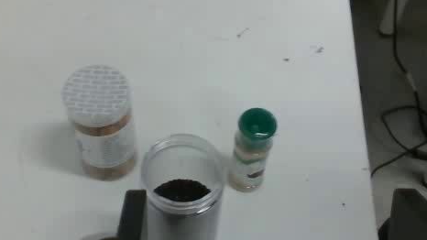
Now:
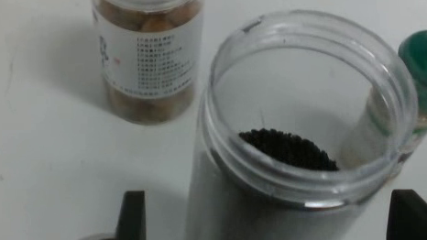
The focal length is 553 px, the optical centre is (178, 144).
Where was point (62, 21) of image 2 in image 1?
[45, 124]
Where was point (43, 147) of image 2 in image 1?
[52, 207]
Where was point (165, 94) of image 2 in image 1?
[120, 163]
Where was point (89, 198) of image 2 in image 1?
[87, 232]
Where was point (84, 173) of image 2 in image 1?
[81, 218]
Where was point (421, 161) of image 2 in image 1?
[274, 171]
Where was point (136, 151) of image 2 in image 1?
[109, 198]
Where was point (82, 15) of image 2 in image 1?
[57, 117]
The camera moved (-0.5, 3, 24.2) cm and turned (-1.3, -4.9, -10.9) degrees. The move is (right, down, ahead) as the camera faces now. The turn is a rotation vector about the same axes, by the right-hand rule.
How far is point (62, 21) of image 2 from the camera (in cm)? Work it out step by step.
Same point in image 1: (45, 124)
Lens distortion: small
Corrected for the turn = (45, 124) rotated by (1.3, 4.9, 10.9) degrees = (101, 92)
Disparity in y = 92 - 21 = 71 px
Pixels from centre = 92 - 144 = -52 px
Depth = (focal length * move down - pixels from centre * move ahead) / disparity = (553 * 3 - (-52) * 24.2) / 71 = (1659 - (-1258.4)) / 71 = 2917.4 / 71 = 41.1 cm
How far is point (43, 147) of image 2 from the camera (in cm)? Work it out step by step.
Same point in image 1: (52, 207)
Lens distortion: small
Corrected for the turn = (52, 207) rotated by (1.3, 4.9, 10.9) degrees = (93, 173)
Disparity in x = 93 - 43 = 50 px
Pixels from centre = 93 - 178 = -85 px
Depth = (focal length * move right - pixels from centre * move ahead) / disparity = (553 * (-0.5) - (-85) * 24.2) / 50 = (-276.5 - (-2057)) / 50 = 1780.5 / 50 = 35.6 cm
